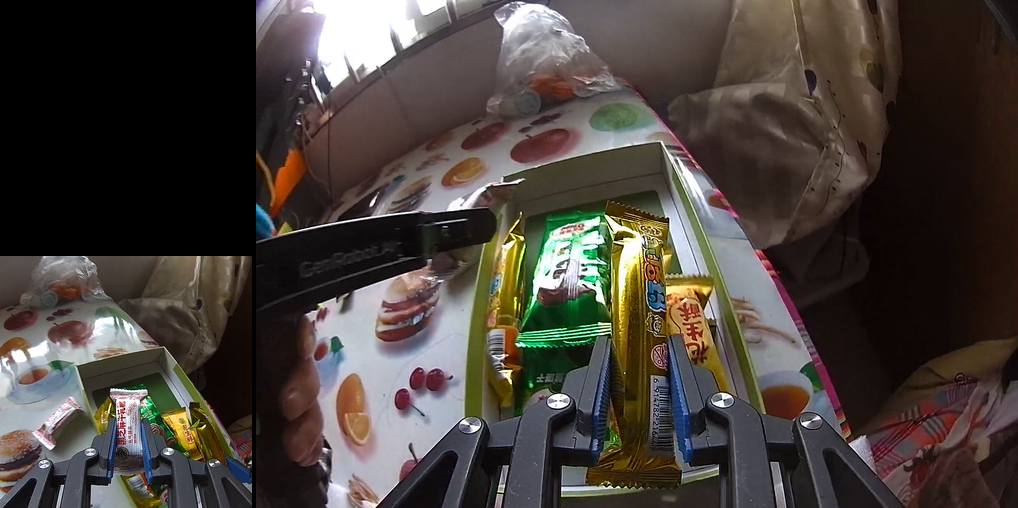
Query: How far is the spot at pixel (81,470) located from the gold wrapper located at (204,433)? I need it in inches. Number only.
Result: 5.1
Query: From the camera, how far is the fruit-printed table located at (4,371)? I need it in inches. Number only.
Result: 7.8
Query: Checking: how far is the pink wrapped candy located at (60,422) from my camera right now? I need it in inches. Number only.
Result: 6.3
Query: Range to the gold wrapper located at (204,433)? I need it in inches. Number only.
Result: 5.4
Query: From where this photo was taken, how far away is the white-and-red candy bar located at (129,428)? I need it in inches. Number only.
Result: 4.3
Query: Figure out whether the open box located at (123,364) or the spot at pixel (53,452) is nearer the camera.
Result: spot at pixel (53,452)
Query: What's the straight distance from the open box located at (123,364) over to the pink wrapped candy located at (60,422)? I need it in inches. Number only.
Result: 4.9
